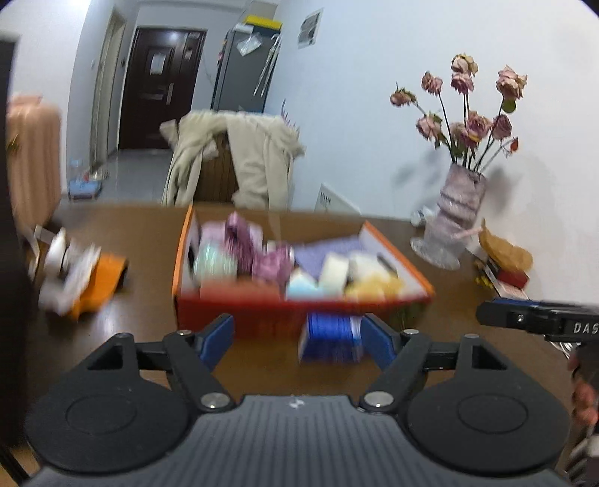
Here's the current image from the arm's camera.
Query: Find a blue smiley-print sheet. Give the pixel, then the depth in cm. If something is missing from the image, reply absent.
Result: absent
Query: Quick check: how far is the orange bag at pixel (99, 281) from point (122, 162)? I need it in cm. If something is missing from the image, reply absent.
Result: 395.5
Query: Point to a shiny purple cloth. If something is missing from the image, reply absent.
Result: (258, 251)
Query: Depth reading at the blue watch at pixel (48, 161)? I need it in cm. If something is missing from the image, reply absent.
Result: absent
